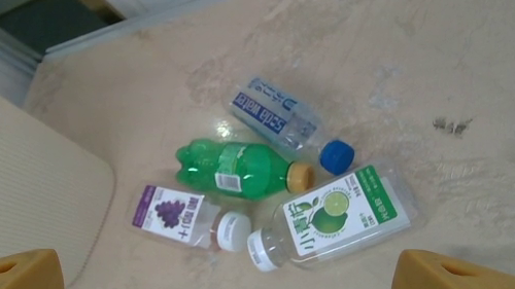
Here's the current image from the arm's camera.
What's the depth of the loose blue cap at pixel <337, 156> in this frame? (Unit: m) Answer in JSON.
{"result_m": 0.388}
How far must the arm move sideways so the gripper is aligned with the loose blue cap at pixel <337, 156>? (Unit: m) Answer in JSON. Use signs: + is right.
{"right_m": 0.104}
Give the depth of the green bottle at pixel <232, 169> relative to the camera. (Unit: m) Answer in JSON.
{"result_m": 0.421}
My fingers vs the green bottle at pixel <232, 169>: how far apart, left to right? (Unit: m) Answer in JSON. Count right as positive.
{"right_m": 0.004}
